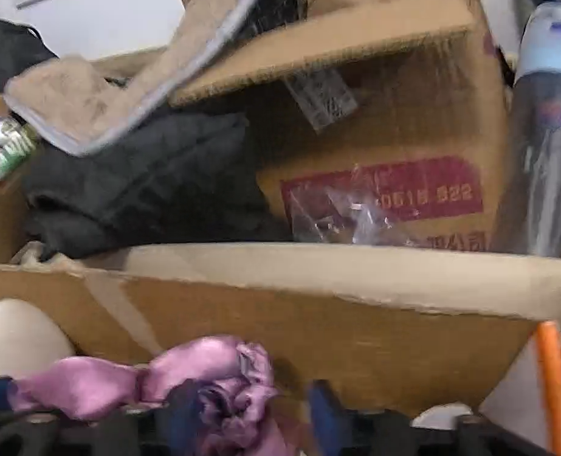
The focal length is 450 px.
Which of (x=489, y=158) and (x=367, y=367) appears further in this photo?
(x=489, y=158)

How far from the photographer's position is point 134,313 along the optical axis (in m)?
0.197

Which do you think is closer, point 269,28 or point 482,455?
point 482,455

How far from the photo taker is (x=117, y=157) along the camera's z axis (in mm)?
240

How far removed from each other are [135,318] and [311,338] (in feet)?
0.275

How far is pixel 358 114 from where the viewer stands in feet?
1.049

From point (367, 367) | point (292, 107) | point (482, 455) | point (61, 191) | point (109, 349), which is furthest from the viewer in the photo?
point (292, 107)

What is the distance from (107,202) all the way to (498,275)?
213 mm

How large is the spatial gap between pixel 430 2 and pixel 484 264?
0.532 feet

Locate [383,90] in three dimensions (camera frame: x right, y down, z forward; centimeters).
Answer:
(7.3, -9.8, 30.6)

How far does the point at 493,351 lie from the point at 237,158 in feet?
0.477

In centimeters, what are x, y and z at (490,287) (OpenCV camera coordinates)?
(11.0, 2.9, 21.7)

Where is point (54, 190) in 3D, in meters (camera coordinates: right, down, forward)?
(-0.141, -0.027, 0.259)

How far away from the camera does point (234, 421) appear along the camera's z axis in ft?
0.444

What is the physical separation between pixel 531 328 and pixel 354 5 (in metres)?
0.464

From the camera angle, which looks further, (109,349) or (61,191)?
(61,191)

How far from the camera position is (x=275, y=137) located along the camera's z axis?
13.61 inches

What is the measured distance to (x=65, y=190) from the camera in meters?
0.252

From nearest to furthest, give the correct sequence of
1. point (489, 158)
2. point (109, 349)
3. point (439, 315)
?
point (439, 315), point (109, 349), point (489, 158)

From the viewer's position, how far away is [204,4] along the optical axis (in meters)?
0.343

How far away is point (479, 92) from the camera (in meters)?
0.284

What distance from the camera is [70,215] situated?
24.8 cm

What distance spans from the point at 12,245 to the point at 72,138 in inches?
4.01
